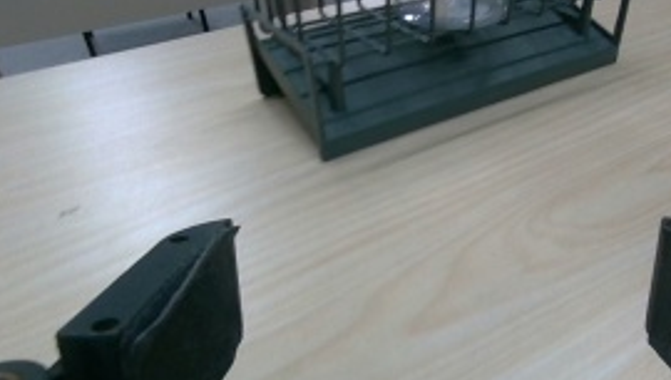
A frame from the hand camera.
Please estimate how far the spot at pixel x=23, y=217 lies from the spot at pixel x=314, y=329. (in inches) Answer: 6.3 inches
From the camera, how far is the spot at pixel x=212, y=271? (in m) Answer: 0.088 metres
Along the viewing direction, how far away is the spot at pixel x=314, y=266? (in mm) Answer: 220 millimetres
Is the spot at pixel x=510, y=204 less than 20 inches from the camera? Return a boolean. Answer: True
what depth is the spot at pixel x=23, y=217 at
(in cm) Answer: 26.7 centimetres
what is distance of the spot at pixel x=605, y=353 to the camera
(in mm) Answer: 170 millimetres
